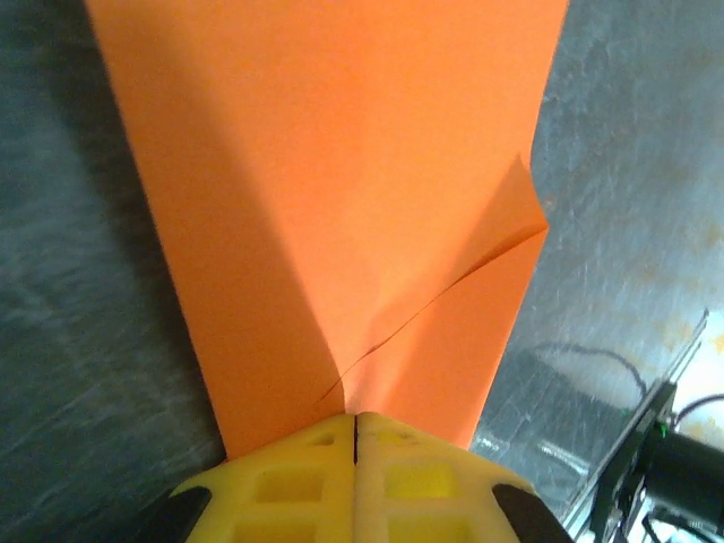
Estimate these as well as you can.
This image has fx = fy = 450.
> The point at (682, 491) to the point at (589, 53), how far? [m]
0.373
> What depth would a depth sensor at the camera report for the point at (556, 87)? [m]
0.124
> Looking at this photo, would you say the point at (67, 488) is nearer to the camera than the point at (589, 53)? Return a boolean.
True
> From where this photo was taken, how far away is the point at (609, 95)? [m]
0.154
> Say the depth of the point at (390, 422). [m]
0.085
